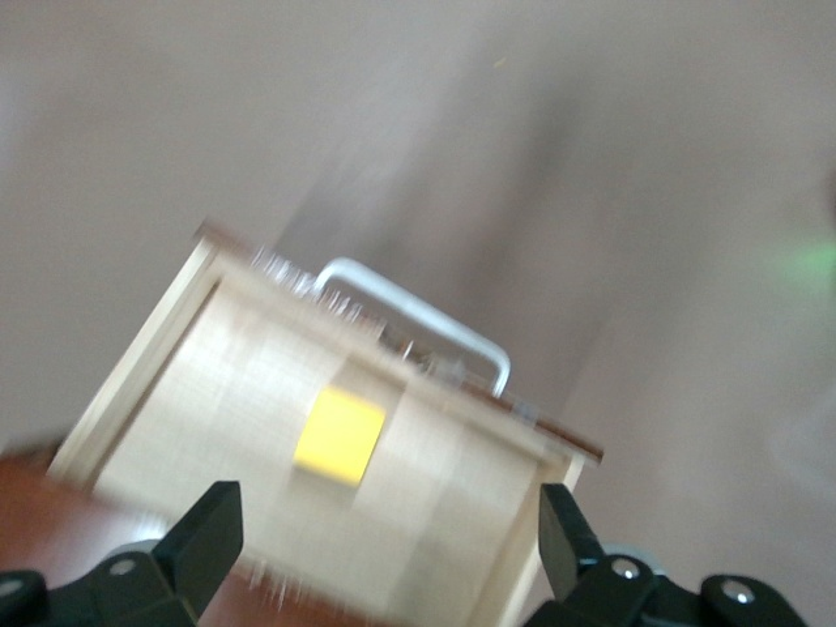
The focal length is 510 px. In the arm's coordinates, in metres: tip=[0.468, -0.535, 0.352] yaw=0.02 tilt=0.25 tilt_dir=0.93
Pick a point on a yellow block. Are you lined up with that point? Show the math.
Yellow block: at (338, 436)
Going straight down, the gripper lands at: (365, 435)
Gap right in the picture ≈ -0.019 m
Gap up in the picture ≈ -0.001 m
Picture right, in the arm's axes = (cos(yaw), sin(yaw)) = (cos(0.02), sin(0.02)) = (1.000, 0.020)
Picture up, in the arm's axes = (-sin(yaw), cos(yaw)) = (-0.020, 1.000)
Move = gap right * picture right + gap up * picture up = -0.019 * (1.000, 0.020) + (-0.001) * (-0.020, 1.000) = (-0.019, -0.001) m
New position = tip + move = (0.468, -0.535) + (-0.019, -0.001) = (0.449, -0.536) m
Length of the move = sqrt((-0.019)^2 + (-0.001)^2) = 0.019 m
Lined up (within 0.02 m)? 0.019 < 0.02, so yes
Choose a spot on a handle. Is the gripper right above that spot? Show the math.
Handle: at (418, 314)
Going straight down, the gripper lands at: (365, 435)
Gap right in the picture ≈ 0.062 m
Gap up in the picture ≈ 0.107 m
Picture right, in the arm's axes = (cos(yaw), sin(yaw)) = (cos(0.02), sin(0.02)) = (1.000, 0.020)
Picture up, in the arm's axes = (-sin(yaw), cos(yaw)) = (-0.020, 1.000)
Move = gap right * picture right + gap up * picture up = 0.062 * (1.000, 0.020) + 0.107 * (-0.020, 1.000) = (0.060, 0.108) m
New position = tip + move = (0.468, -0.535) + (0.060, 0.108) = (0.528, -0.427) m
Length of the move = sqrt(0.060^2 + 0.108^2) = 0.124 m
Lined up (within 0.02 m)? 0.124 >= 0.02, so no
